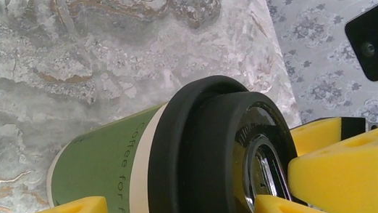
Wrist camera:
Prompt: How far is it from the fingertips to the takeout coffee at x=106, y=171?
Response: 0.036 meters

